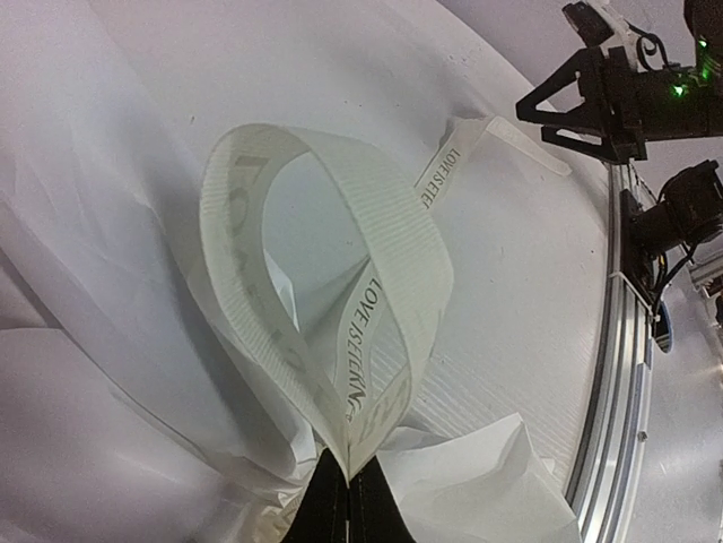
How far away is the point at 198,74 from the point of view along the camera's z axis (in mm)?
233

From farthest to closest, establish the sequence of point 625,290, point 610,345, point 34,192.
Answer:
point 625,290
point 610,345
point 34,192

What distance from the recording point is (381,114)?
0.297 metres

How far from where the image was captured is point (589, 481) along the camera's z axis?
0.230 m

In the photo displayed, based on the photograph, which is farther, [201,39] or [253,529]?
[201,39]

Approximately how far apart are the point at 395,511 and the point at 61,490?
15.9 cm

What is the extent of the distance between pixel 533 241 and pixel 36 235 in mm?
370

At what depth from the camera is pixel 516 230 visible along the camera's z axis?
31.8cm

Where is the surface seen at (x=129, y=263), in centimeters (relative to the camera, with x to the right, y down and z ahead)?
(-11.2, -0.1, 17.2)

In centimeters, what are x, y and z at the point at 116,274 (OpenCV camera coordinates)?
(-11.7, 0.5, 16.7)

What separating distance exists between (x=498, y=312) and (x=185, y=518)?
0.237 m

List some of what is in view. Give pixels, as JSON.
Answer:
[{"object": "ribbon", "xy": [383, 261]}]

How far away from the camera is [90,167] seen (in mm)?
178

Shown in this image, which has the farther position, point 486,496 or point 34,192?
point 486,496

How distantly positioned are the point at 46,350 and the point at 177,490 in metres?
0.091

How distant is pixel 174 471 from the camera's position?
148 millimetres

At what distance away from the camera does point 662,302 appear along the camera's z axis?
399 mm

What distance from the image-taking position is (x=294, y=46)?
0.949 feet
